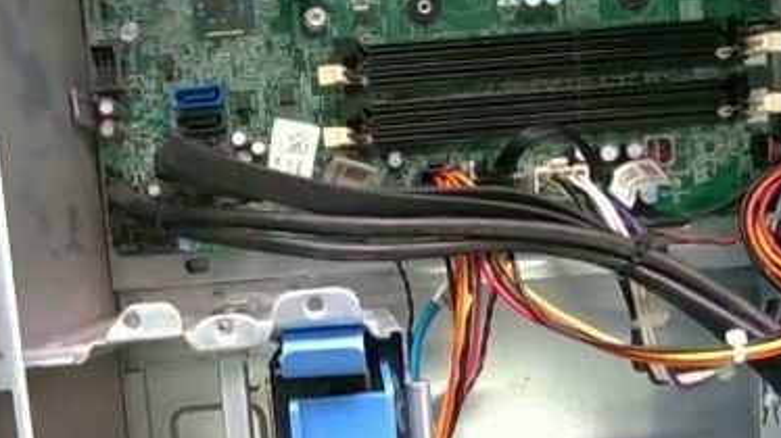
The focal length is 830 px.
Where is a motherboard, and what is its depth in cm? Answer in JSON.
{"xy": [330, 3], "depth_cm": 29.3}
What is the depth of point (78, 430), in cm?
26.2
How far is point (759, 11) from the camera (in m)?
0.294
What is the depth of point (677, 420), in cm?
32.9
